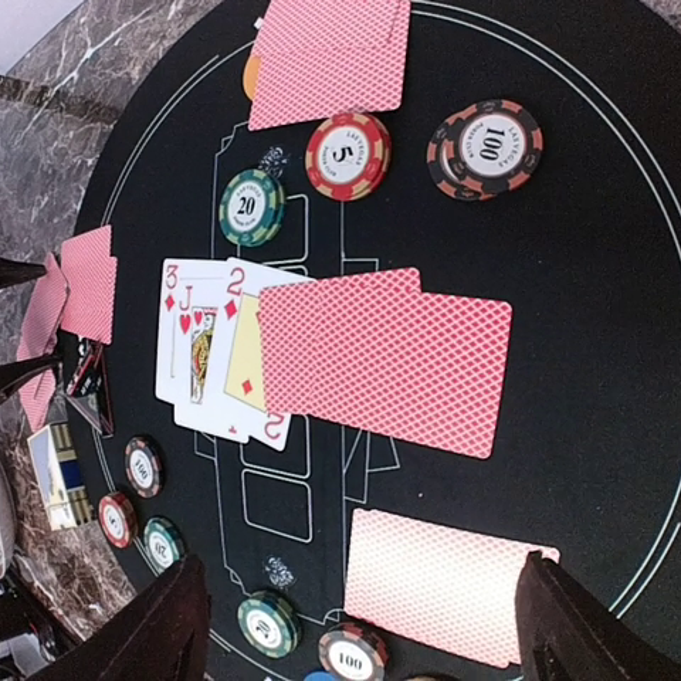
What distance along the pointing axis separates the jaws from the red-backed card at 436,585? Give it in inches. 2.8
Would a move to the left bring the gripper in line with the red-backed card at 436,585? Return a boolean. false
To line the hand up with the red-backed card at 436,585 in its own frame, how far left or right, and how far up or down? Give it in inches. right: 1.3, then down: 3.9
